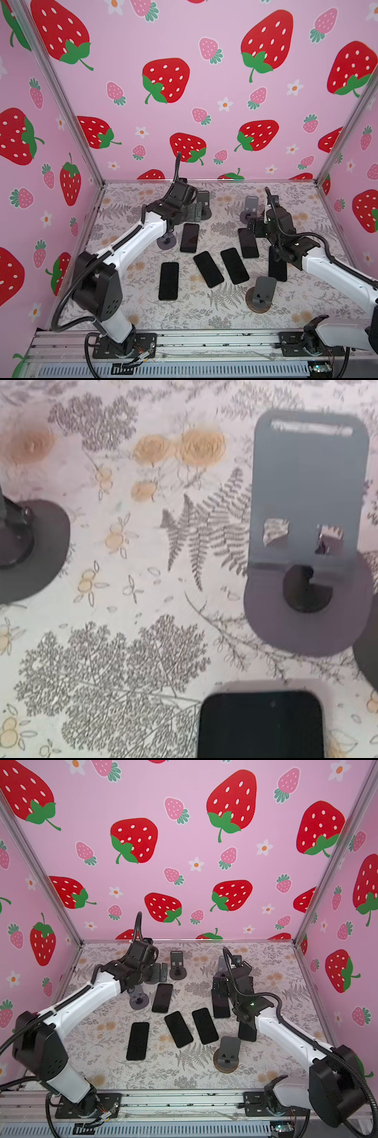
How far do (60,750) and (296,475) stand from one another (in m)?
0.202

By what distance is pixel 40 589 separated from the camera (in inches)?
14.06

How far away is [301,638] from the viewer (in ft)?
0.975

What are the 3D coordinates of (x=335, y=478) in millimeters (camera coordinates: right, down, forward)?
(75, -43, 232)

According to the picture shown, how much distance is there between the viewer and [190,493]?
14.46 inches

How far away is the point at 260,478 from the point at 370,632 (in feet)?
0.385

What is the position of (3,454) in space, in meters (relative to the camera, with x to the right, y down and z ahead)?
(-0.150, -0.092, 0.429)

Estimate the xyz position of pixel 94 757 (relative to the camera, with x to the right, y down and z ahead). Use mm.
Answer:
(-50, 100, 298)

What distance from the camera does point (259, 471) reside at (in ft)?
0.807

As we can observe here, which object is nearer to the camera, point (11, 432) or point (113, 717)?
point (113, 717)

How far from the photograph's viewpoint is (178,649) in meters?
0.314

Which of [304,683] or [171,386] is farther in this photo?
[171,386]

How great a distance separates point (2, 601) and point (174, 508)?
0.132 metres

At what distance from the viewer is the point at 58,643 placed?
1.104 ft

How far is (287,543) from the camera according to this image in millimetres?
258

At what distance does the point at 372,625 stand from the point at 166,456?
203 mm

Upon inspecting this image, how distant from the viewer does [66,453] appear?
0.413 metres

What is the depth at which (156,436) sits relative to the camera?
40.2cm

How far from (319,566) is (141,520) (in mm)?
158

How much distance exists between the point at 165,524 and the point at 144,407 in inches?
4.69
